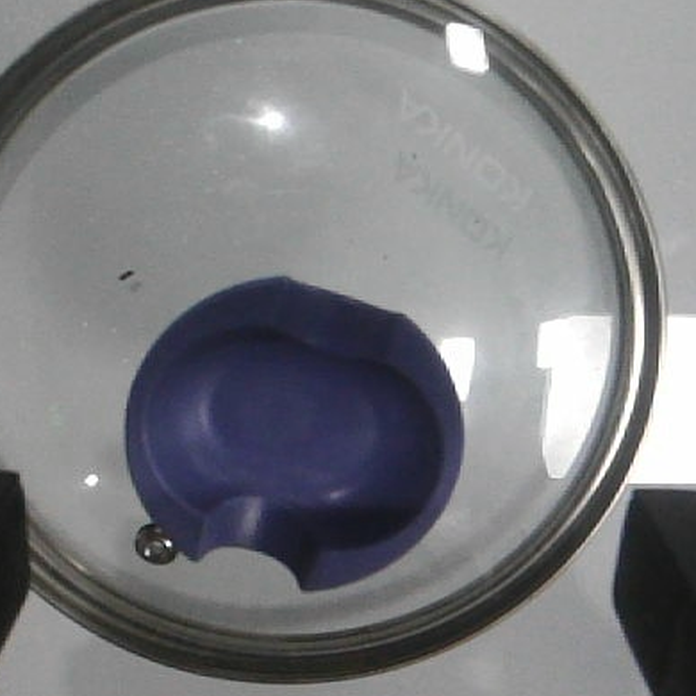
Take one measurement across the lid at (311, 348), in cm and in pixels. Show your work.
True size ≈ 17.5 cm
Edges: (64, 25), (510, 607)
Size in the image = sqrt((510 - 64)^2 + (607 - 25)^2) = 733 px
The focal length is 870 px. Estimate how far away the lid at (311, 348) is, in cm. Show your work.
Depth = focal length * true size / size in the image = 870 * 17.5 / 733 = 20.8 cm
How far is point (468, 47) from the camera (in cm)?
19.8
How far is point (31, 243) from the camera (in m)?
0.21
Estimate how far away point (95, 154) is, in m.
0.20
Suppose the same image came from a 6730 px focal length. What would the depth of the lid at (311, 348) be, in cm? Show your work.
Depth = focal length * true size / size in the image = 6730 * 17.5 / 733 = 160.7 cm
